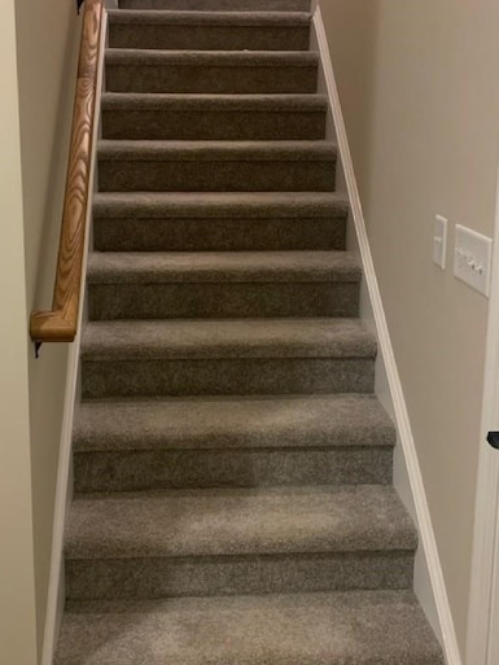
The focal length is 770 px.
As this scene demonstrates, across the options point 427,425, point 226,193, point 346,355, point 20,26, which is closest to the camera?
point 20,26

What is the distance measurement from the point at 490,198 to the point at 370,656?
1.11 meters

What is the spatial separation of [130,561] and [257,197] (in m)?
1.40

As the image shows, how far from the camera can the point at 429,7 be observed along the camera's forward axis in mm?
1871

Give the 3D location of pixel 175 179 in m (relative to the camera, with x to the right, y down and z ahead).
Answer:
(-0.29, -0.60, 2.93)

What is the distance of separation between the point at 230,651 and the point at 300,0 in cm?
311

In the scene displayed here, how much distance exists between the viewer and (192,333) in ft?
8.07

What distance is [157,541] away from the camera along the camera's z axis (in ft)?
6.69

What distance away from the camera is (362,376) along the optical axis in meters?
2.49

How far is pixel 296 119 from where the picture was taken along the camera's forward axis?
3.10 metres

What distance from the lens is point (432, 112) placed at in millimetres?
1888

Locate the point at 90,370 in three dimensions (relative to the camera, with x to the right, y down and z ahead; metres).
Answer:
(-0.49, 0.11, 2.39)

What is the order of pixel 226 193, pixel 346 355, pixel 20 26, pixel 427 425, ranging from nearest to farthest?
pixel 20 26 < pixel 427 425 < pixel 346 355 < pixel 226 193

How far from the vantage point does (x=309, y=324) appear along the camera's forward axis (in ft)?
8.51

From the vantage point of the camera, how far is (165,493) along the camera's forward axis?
2253 mm

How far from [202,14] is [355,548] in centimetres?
250

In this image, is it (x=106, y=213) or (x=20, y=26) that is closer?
(x=20, y=26)

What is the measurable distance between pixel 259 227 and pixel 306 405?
2.43ft

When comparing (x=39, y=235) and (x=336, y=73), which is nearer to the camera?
(x=39, y=235)

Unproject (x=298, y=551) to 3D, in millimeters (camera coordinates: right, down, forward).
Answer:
(126, 564, 2078)

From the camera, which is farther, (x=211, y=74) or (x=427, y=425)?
(x=211, y=74)

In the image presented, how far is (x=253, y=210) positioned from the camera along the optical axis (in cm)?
275

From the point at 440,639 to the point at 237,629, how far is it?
0.49 m
